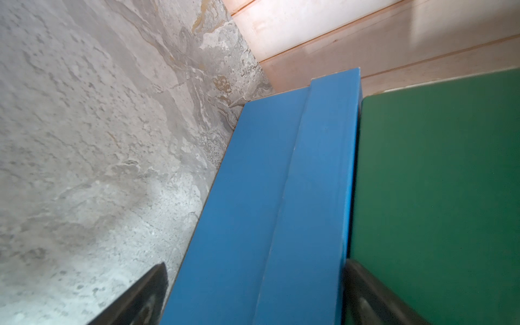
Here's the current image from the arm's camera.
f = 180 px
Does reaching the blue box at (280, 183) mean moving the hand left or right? Right.
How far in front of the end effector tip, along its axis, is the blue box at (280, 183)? 5.2 cm.
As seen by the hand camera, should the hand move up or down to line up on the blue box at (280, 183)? Up.
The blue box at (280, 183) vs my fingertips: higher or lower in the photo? Higher.
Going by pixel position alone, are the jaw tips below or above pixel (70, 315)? Above.
